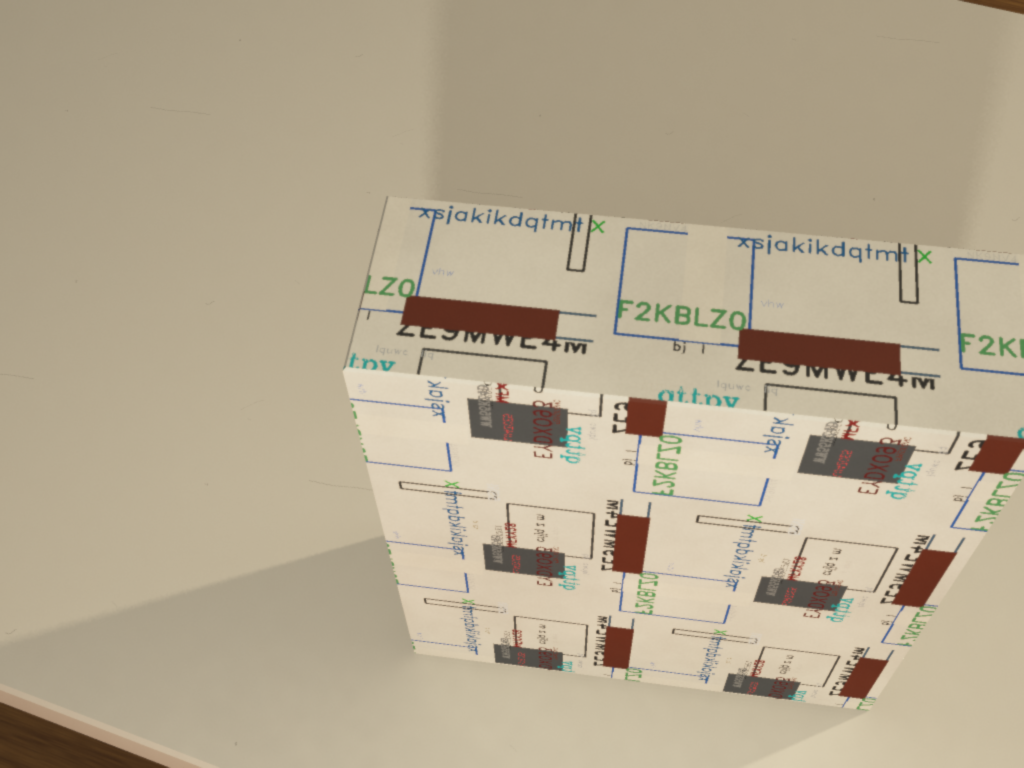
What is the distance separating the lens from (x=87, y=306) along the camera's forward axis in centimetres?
60.7

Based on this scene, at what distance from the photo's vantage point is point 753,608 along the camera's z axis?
0.43 meters

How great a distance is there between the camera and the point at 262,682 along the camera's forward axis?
0.51 m

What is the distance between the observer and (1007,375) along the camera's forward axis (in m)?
0.33

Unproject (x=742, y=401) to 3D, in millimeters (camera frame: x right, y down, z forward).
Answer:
(59, 4, 325)

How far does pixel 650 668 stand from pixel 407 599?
99mm

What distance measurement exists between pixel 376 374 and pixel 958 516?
165 millimetres

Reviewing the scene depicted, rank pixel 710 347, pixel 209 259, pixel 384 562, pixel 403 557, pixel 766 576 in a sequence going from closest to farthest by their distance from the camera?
pixel 710 347, pixel 766 576, pixel 403 557, pixel 384 562, pixel 209 259

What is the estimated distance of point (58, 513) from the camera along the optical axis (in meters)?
0.55

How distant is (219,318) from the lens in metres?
0.60

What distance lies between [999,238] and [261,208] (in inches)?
14.21

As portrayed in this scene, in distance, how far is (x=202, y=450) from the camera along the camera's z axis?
56.3 centimetres

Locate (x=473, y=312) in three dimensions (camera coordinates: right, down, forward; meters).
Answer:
(-0.010, -0.019, 0.343)

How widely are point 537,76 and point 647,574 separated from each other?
350 millimetres

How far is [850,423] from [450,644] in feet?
0.74

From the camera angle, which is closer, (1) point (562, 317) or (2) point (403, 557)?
(1) point (562, 317)

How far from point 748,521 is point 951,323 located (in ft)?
0.27

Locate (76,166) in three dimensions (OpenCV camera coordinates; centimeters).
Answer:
(-22.4, -11.2, 65.5)

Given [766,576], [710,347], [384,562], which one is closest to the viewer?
[710,347]

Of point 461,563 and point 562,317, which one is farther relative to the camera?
point 461,563

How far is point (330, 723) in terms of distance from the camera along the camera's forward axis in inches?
19.55

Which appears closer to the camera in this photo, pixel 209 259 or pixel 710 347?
pixel 710 347

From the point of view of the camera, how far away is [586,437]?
346mm
